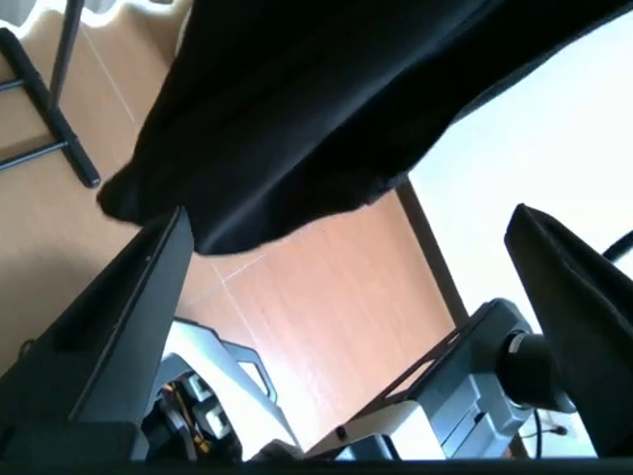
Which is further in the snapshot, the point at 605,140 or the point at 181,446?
the point at 605,140

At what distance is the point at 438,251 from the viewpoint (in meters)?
1.699

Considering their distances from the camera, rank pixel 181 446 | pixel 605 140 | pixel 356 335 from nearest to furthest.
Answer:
1. pixel 181 446
2. pixel 605 140
3. pixel 356 335

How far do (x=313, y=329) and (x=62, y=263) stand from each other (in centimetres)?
73.9

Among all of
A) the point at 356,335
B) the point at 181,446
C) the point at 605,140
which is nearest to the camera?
the point at 181,446

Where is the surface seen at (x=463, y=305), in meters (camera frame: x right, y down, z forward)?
(0.601, 0.276, 1.753)

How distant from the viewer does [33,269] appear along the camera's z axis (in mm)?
979

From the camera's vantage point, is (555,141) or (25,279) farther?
(555,141)

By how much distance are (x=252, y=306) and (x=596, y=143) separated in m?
1.085

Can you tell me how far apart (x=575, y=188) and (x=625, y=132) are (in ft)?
0.665

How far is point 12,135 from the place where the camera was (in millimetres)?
987

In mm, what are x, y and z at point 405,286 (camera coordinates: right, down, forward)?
(344, 189, 1663)

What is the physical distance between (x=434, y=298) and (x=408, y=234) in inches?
11.45

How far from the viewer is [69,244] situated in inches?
40.45

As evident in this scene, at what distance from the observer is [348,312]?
4.886 feet

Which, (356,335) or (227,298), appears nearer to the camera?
(227,298)

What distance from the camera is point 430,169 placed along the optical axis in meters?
1.559

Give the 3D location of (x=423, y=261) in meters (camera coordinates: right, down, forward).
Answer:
(0.436, 0.097, 1.744)

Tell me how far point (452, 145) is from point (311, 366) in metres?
0.869

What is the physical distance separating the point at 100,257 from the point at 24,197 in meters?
0.213

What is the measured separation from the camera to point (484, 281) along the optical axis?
1647mm

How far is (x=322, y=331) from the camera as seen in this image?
1417 millimetres

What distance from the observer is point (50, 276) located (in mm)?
996
